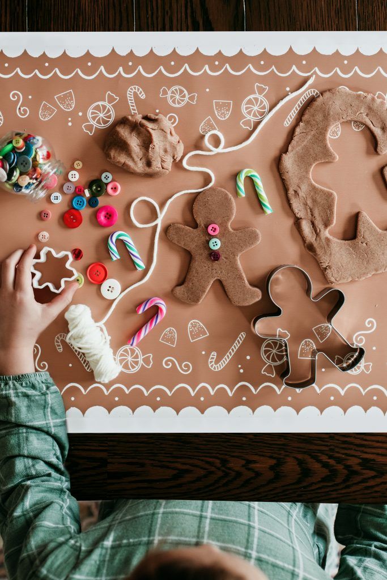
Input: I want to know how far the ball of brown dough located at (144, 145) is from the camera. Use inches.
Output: 19.0 inches.
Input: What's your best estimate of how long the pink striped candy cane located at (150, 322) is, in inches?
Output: 1.8 inches.
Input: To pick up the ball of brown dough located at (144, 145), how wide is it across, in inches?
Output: 2.4 inches.
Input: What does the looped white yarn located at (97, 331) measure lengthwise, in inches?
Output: 11.3 inches.
